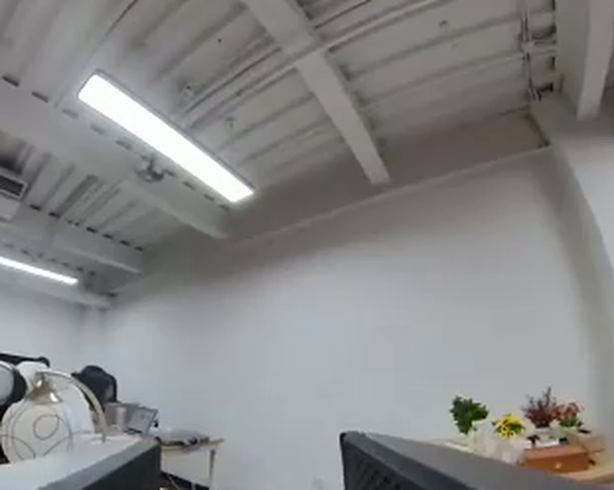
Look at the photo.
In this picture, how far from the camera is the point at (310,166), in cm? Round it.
278

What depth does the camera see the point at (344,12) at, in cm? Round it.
156

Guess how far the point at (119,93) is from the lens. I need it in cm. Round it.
119

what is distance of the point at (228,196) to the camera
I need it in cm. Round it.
204

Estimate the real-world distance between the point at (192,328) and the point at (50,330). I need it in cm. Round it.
313

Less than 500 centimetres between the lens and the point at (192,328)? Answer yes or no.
Yes

